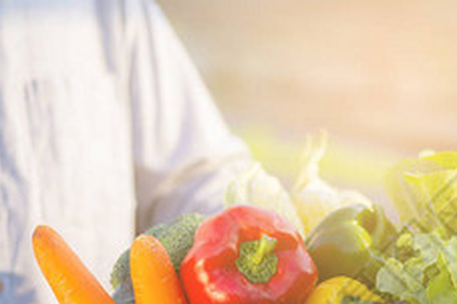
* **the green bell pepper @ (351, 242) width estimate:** 6.1 cm
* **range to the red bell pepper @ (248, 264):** 87.6 cm
